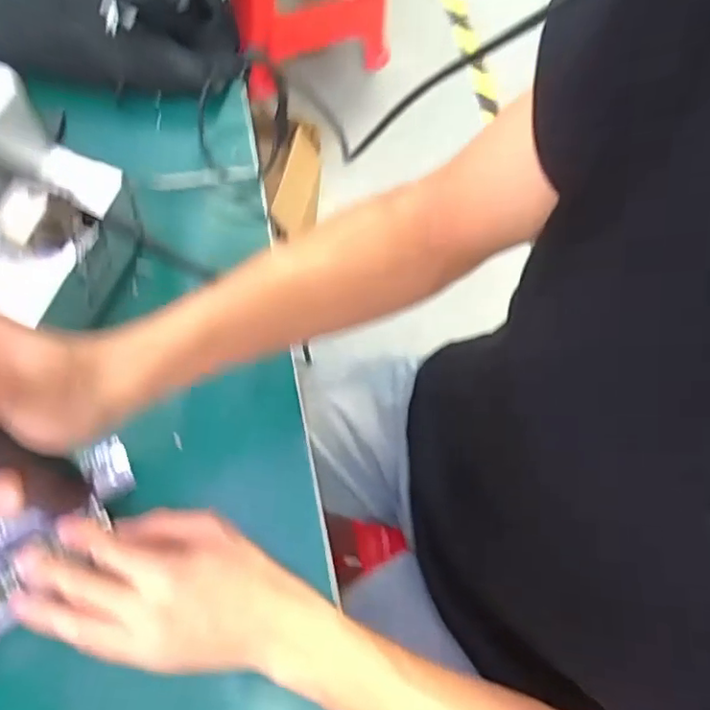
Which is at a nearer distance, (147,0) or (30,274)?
(30,274)

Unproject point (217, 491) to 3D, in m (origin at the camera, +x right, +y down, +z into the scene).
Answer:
(-0.105, 0.104, 0.441)

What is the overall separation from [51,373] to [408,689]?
0.880 ft

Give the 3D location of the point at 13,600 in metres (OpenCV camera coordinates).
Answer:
(-0.204, 0.147, 0.333)

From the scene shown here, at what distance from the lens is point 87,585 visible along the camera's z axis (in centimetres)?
32.4

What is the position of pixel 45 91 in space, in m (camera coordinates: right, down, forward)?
(-0.278, -0.236, 0.509)

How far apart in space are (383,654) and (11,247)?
34.5 centimetres

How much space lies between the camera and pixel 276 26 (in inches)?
57.66

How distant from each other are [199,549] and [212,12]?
48.2cm

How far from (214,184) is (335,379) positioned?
9.24 inches

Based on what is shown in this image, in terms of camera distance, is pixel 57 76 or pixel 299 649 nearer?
pixel 299 649

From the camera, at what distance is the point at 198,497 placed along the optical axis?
43.4 cm

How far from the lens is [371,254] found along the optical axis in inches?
13.89

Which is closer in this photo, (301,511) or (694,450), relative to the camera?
(694,450)

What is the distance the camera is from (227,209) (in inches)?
19.54

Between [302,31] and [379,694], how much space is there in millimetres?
1531

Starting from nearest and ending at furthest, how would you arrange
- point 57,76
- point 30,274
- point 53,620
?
point 53,620
point 30,274
point 57,76

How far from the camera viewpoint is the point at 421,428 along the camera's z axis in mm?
559

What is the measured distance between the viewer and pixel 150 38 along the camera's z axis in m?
0.51

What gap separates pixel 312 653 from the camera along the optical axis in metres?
0.35

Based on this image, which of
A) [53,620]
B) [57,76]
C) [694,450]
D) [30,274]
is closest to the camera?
[694,450]

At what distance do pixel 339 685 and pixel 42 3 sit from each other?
1.875 ft

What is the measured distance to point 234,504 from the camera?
0.44 m
